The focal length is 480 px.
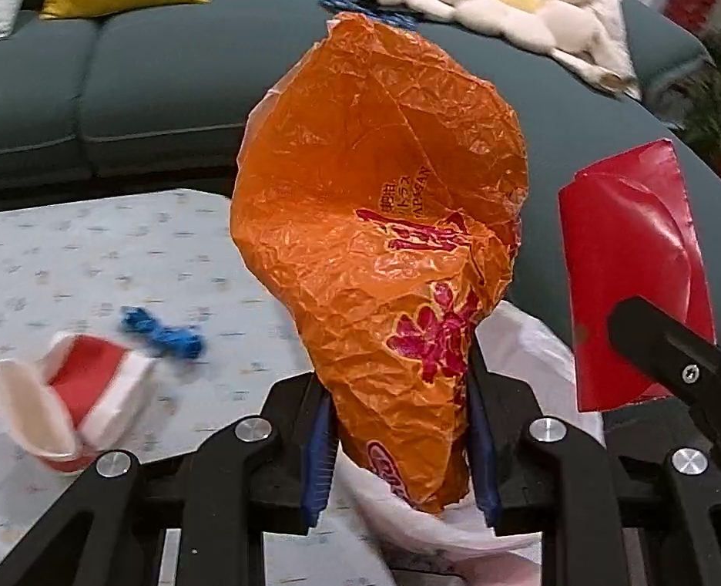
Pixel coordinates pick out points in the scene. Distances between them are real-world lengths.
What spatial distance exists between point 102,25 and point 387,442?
3.863ft

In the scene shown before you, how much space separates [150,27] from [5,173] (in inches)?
17.24

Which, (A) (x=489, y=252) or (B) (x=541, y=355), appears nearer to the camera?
(A) (x=489, y=252)

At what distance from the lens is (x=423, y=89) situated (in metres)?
0.115

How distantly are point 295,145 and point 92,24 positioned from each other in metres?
1.126

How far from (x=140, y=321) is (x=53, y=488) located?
0.563 feet

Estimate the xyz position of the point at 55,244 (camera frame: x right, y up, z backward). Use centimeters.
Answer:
(-33.1, 3.9, -43.6)

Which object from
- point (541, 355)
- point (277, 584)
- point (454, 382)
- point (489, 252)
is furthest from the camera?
point (541, 355)

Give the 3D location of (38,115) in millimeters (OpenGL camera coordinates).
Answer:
(-604, 293, -681)

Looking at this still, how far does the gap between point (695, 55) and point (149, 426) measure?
65.22 inches

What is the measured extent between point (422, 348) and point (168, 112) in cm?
83.6

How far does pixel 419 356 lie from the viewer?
9.3 centimetres

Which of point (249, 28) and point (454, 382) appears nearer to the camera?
point (454, 382)

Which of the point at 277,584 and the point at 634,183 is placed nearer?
the point at 634,183

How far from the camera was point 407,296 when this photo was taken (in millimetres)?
98

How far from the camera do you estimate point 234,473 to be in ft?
0.243

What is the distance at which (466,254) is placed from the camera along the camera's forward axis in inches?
4.41

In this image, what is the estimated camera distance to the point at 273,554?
1.020ft

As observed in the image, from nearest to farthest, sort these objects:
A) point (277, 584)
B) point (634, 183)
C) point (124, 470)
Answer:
point (124, 470), point (634, 183), point (277, 584)

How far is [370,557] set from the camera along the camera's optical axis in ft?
1.046

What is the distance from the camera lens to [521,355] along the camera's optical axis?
0.467 metres

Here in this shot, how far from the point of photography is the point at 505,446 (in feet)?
0.261

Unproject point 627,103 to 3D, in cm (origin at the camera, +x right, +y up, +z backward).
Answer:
(69.2, 47.2, -101.7)
